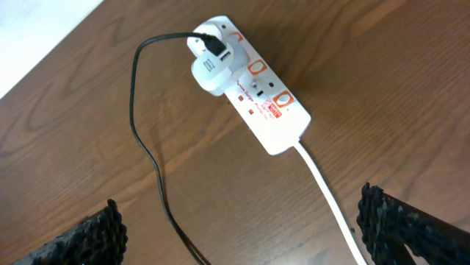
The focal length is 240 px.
Along where the gripper points, the separation between its tips and the white adapter at 236,73 is 8.6 in.
To be in line with the white adapter at 236,73, the fingertips should slide 0.1 in right.
Seen from the hand camera, aiming at the white adapter at 236,73 calls for a shift up.
